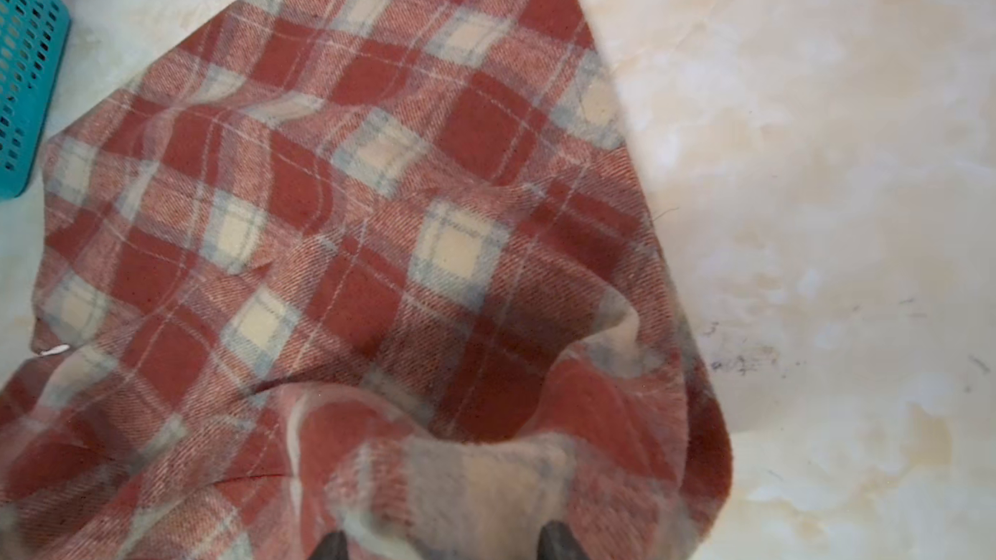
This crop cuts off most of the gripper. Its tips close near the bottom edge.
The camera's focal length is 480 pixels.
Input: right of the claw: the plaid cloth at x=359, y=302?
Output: No.
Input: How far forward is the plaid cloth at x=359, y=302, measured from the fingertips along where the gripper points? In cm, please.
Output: 16.2 centimeters.
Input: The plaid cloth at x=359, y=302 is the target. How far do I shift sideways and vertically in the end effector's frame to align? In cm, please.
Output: Left by 4.2 centimeters and down by 3.9 centimeters.
